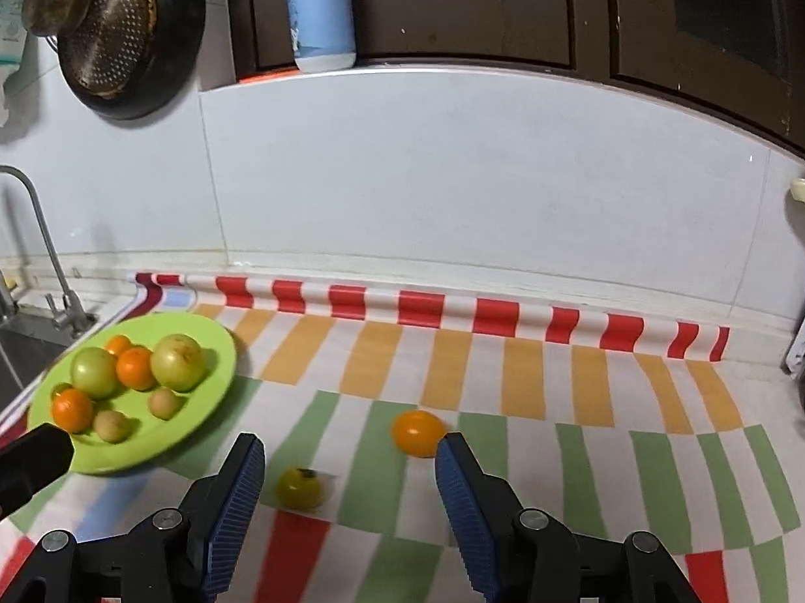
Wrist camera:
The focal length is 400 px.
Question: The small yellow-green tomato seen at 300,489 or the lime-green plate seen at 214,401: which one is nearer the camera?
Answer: The small yellow-green tomato.

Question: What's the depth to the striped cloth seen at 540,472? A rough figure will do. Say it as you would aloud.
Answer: Two hundred forty-six millimetres.

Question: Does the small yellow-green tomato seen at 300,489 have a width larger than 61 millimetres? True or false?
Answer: False.

